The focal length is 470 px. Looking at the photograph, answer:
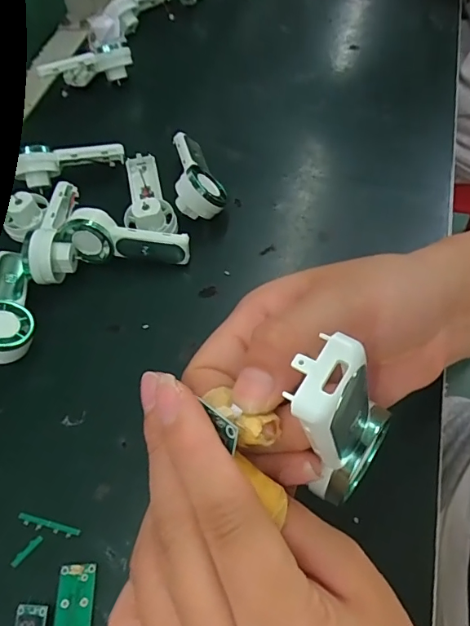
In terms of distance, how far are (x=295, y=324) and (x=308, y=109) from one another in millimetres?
358

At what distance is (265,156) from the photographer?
16.26 inches

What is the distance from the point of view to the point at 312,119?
43.1 centimetres

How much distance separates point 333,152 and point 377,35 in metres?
0.197

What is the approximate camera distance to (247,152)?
1.370 ft

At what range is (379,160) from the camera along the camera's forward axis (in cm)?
40.8

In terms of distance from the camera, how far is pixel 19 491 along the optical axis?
27.8 centimetres

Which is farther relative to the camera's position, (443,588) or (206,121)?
(206,121)

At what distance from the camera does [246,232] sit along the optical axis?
37.3 centimetres

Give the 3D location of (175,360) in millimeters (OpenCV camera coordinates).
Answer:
(-39, 32, 315)

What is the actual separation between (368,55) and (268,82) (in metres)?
0.110

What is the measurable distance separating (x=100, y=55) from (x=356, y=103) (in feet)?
0.807

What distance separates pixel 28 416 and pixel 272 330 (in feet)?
0.730

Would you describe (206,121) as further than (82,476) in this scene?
Yes

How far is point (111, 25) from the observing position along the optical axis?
1.599 ft

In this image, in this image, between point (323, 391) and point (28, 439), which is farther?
point (28, 439)

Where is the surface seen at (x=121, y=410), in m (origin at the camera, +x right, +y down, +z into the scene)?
(-0.072, 0.062, 0.301)

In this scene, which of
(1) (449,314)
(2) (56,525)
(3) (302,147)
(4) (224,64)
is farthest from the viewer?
(4) (224,64)

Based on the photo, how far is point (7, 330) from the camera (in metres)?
0.302

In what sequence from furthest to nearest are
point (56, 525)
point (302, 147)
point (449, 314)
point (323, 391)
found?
point (302, 147)
point (56, 525)
point (449, 314)
point (323, 391)

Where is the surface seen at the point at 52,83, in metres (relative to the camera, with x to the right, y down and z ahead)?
(-0.178, -0.225, 0.463)

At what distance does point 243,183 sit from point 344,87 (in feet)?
0.503

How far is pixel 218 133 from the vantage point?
16.77 inches
